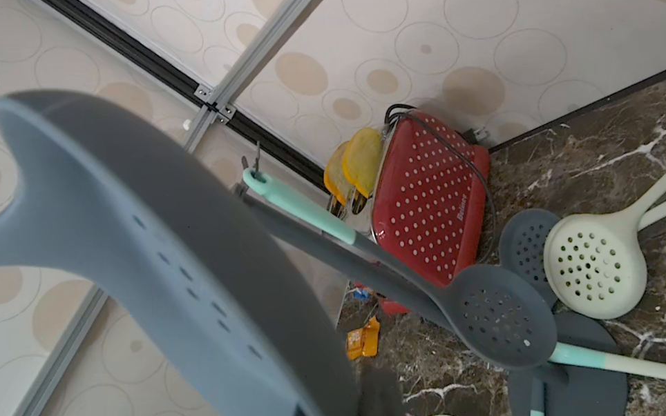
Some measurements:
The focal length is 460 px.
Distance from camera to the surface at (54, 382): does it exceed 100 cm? no
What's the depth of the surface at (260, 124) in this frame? 102.2 cm
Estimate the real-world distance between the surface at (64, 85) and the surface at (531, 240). 82.3 cm
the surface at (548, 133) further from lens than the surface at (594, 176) yes
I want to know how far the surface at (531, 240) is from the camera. 60.0 cm
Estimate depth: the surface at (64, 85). 84.3 cm
